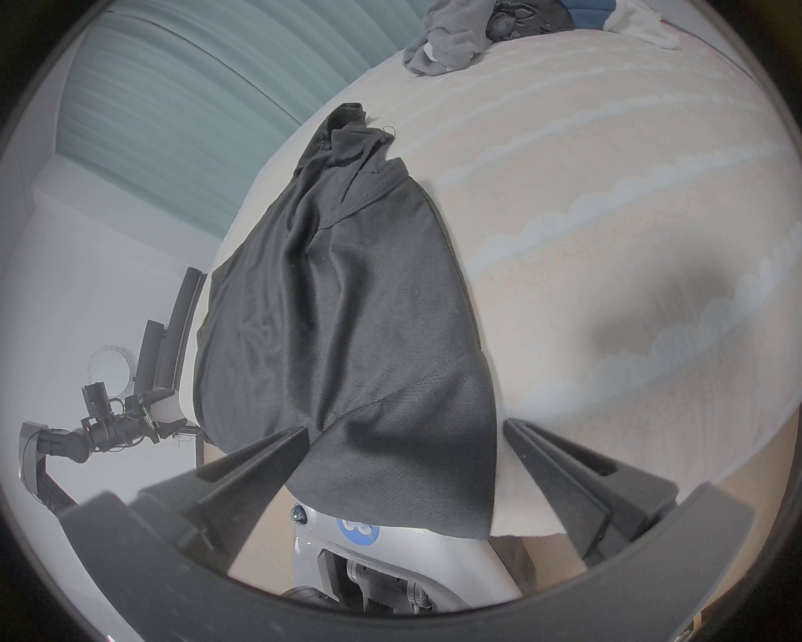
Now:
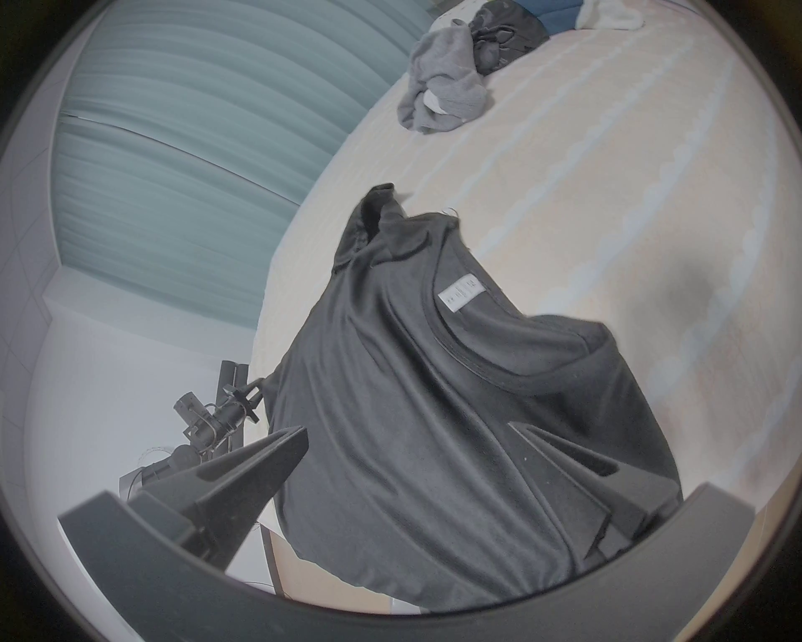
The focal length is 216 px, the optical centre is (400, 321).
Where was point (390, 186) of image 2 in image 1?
[358, 105]
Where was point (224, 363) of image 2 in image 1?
[190, 270]
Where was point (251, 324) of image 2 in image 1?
[223, 234]
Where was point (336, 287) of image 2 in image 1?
[292, 187]
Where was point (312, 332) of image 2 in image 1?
[263, 225]
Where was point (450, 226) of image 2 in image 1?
[381, 141]
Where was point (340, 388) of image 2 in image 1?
[265, 267]
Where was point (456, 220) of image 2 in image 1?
[390, 137]
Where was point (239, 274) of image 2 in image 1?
[225, 182]
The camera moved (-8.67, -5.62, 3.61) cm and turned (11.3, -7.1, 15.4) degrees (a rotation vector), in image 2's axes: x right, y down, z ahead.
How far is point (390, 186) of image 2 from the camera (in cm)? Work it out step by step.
Same point in image 1: (358, 105)
Lens distortion: too large to triangulate
Depth by eye ≈ 24.8 cm
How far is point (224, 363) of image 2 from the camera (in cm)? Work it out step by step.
Same point in image 1: (190, 270)
Lens distortion: too large to triangulate
Depth by eye ≈ 186.0 cm
